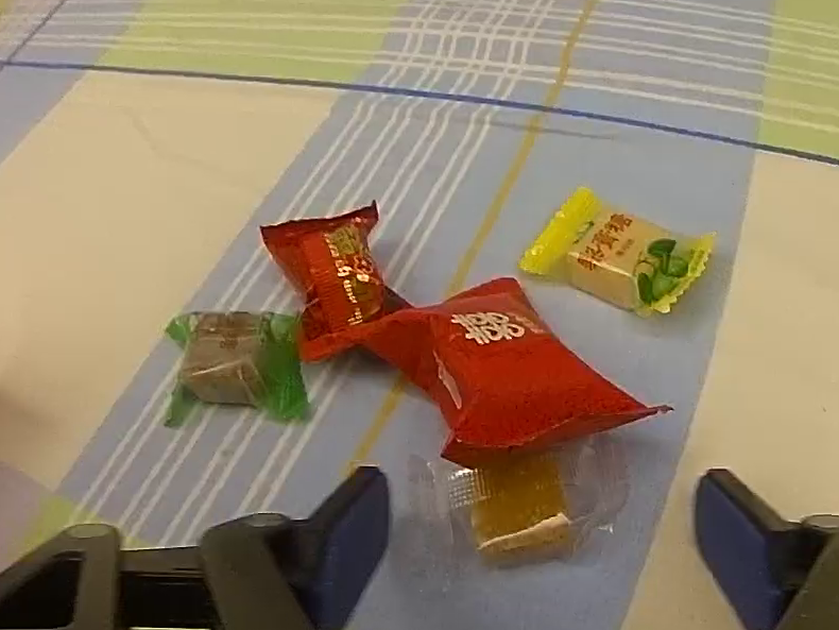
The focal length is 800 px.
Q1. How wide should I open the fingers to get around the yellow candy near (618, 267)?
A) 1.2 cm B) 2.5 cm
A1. B

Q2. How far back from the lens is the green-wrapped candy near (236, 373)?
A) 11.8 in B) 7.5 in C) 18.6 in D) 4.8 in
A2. B

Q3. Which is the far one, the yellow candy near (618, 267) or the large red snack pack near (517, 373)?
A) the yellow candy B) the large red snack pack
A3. A

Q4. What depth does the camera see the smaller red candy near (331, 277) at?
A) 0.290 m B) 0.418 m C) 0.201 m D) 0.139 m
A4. C

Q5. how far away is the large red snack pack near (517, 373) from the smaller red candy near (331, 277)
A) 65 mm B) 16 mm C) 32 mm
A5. A

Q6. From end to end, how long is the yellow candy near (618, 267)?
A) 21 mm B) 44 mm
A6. B

